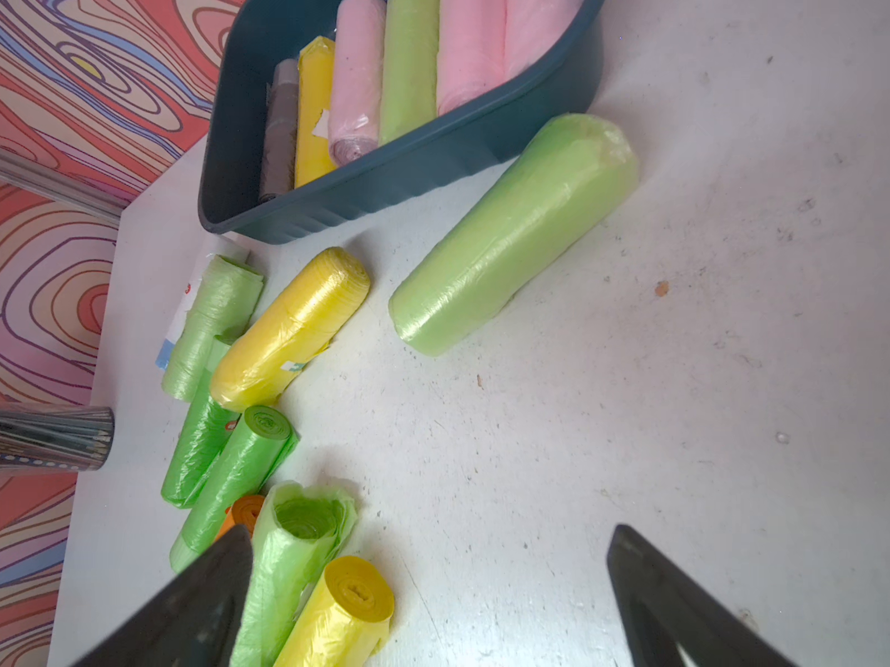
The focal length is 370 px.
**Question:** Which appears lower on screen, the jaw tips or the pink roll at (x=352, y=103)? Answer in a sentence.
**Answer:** In the shot, the jaw tips appear lower than the pink roll at (x=352, y=103).

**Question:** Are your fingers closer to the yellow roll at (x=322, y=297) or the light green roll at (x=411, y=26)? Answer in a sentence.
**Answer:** Weighing the yellow roll at (x=322, y=297) against the light green roll at (x=411, y=26), the one closer to the hand is the yellow roll.

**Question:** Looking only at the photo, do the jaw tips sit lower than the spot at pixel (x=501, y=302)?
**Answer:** Yes.

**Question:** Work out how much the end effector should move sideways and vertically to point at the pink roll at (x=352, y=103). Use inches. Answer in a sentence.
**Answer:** To aim the arm at the pink roll at (x=352, y=103), jog it 2.4 inches left and 4.2 inches up.

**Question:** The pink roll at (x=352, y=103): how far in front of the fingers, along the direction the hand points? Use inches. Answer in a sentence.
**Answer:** Counting only the direction the gripper points, the pink roll at (x=352, y=103) is ahead of the jaw tips by 10.4 inches.

